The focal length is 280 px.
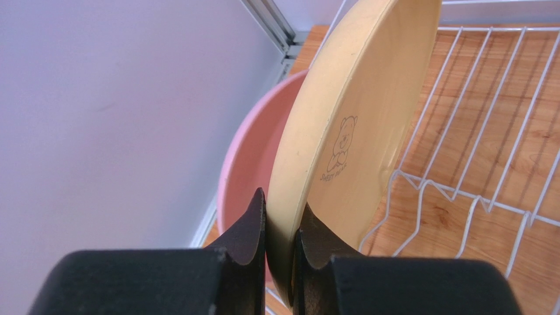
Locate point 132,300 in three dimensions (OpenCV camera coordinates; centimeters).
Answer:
(-1.7, 1.5, 3.1)

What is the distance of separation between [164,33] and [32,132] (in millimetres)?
197

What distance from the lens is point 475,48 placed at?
13.19 inches

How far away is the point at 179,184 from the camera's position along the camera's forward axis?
0.46 metres

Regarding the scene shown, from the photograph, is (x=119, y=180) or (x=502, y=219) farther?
(x=119, y=180)

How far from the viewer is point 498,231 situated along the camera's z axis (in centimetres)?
26.3

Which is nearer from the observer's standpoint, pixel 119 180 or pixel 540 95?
pixel 540 95

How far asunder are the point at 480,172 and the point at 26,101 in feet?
1.58

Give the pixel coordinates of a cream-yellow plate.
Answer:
(355,118)

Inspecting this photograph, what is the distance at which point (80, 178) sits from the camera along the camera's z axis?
1.174 feet

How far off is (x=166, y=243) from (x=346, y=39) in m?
0.47

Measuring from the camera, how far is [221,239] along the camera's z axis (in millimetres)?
84

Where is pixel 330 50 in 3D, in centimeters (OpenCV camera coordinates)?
(1.6, -3.8, 9.7)

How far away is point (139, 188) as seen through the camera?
415mm

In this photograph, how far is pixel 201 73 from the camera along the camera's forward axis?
43.8cm

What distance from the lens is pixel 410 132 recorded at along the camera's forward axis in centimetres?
33.7

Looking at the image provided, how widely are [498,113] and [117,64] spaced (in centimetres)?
44.6

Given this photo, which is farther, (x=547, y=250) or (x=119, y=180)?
(x=119, y=180)
